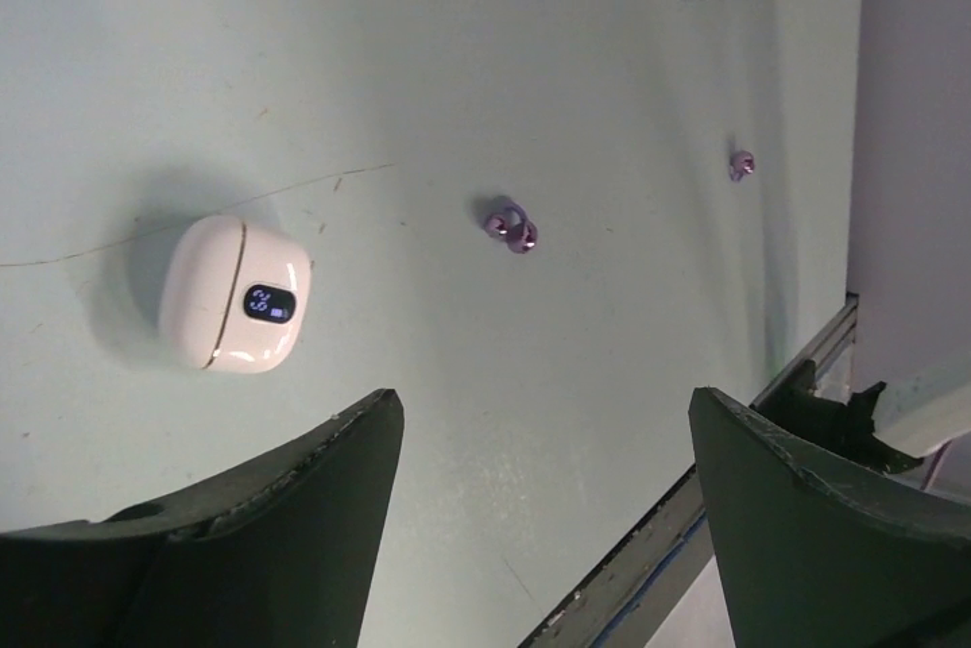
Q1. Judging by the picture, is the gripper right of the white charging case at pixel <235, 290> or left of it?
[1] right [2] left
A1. 1

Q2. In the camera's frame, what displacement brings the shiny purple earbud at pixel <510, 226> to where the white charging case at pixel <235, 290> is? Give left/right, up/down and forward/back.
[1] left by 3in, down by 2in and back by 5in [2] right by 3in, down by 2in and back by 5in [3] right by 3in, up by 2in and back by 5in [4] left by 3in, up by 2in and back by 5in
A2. 1

